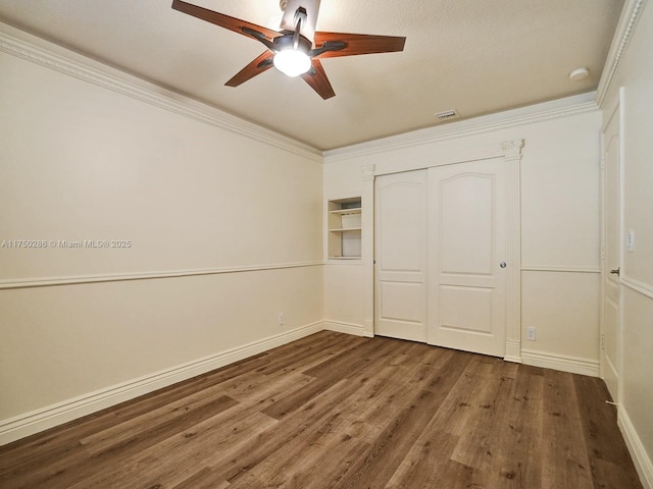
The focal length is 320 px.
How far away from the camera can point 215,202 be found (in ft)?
10.4

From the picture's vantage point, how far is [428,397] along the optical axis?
2.49 metres

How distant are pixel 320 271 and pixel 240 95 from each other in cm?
252

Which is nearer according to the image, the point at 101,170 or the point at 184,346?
the point at 101,170

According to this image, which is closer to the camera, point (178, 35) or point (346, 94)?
point (178, 35)

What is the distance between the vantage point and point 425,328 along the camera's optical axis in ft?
12.6

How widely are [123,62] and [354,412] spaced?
314cm

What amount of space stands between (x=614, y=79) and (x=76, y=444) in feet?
14.3

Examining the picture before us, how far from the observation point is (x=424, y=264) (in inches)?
151

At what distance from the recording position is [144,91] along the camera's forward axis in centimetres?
263

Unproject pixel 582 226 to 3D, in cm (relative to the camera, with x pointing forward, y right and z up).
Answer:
(291, 235, 16)

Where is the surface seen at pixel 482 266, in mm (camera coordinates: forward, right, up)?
(3469, 1707, -241)

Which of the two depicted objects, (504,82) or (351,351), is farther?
(351,351)

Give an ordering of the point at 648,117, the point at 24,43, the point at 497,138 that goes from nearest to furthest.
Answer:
the point at 648,117, the point at 24,43, the point at 497,138

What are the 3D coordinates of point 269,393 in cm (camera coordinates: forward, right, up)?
(258, -46, -122)

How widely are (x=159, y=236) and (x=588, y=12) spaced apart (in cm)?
339

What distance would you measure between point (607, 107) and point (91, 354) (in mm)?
4471

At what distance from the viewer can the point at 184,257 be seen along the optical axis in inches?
115

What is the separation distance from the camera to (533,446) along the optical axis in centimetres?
189

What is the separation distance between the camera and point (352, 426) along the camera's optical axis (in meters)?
2.12

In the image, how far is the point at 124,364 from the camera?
2.49m

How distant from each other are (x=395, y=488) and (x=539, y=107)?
3.46 metres

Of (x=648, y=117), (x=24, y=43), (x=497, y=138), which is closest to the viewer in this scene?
(x=648, y=117)
